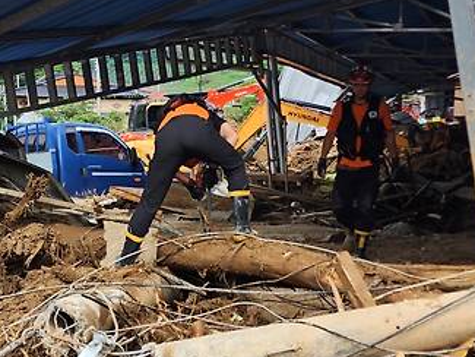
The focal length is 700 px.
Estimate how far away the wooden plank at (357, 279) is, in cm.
383.8
